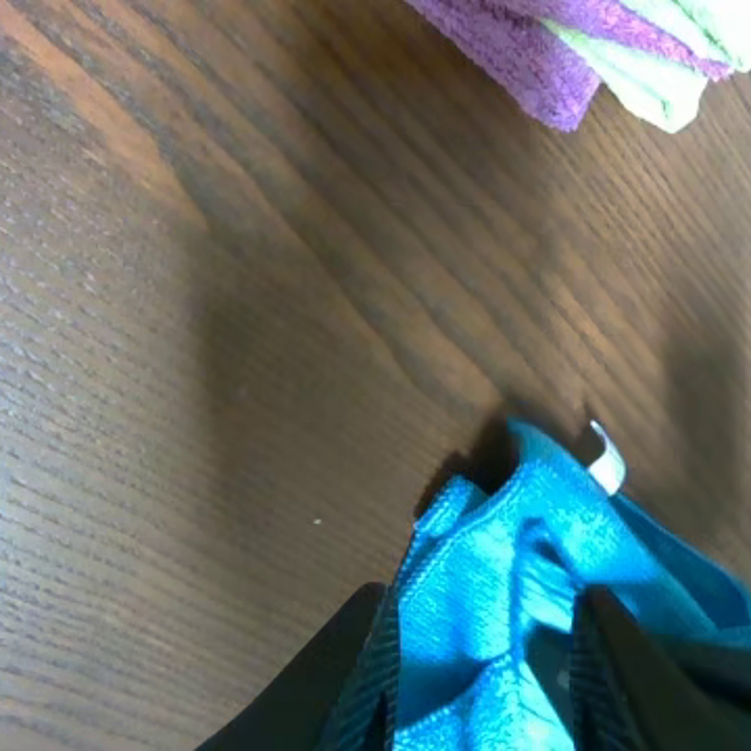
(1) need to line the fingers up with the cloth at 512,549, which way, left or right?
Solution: right
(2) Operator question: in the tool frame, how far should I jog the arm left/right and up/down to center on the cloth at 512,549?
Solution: 1.1 cm right and 7.6 cm down
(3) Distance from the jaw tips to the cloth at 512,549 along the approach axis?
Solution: 10.4 cm
